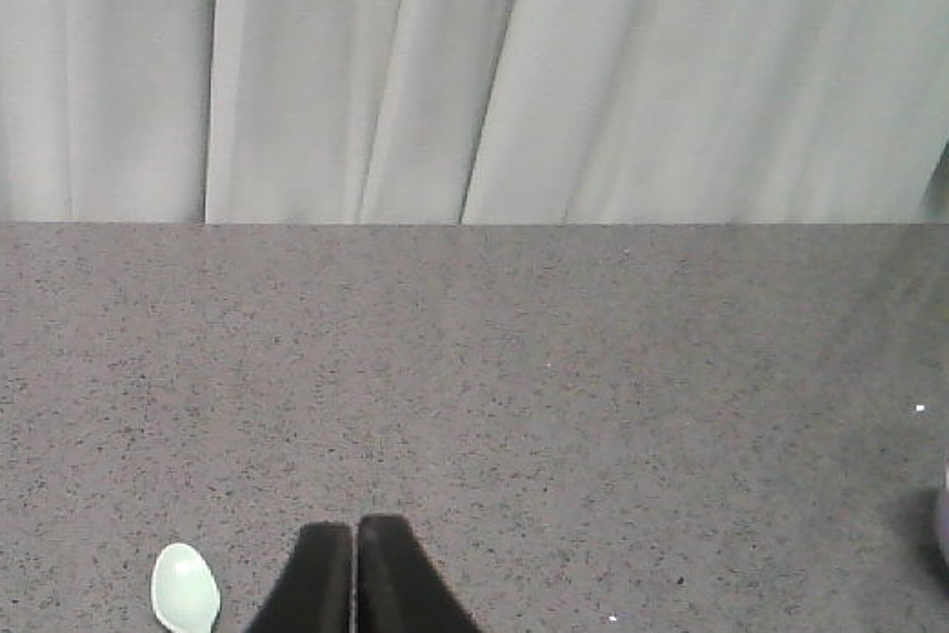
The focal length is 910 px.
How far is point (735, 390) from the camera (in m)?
0.67
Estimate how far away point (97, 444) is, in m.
0.55
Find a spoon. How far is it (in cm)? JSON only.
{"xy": [184, 592], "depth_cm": 46.1}
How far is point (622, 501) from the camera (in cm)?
56.3
